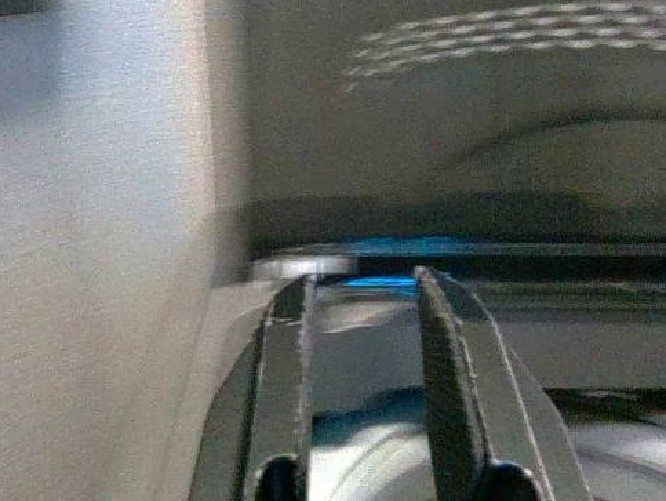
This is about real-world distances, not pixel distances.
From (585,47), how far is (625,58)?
0.03m

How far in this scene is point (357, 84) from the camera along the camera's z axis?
374 mm

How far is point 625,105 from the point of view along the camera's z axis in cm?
37.1

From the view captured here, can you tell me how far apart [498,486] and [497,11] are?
1.133 feet

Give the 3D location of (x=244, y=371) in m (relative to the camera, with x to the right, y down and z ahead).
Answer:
(-0.013, 0.018, 0.083)

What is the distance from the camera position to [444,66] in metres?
0.37

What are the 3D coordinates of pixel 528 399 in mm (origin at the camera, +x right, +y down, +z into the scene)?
(26, 20, 77)

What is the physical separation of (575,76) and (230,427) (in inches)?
14.34

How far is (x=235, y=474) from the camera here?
2.72 inches

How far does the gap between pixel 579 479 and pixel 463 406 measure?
15 millimetres

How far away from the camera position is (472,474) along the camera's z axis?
7.2 cm

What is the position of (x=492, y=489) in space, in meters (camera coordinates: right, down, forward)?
(0.019, 0.029, 0.071)

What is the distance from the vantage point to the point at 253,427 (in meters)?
0.07

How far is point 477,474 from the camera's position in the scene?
2.81 inches

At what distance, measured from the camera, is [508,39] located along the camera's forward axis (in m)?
0.36

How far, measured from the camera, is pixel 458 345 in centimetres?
8.5
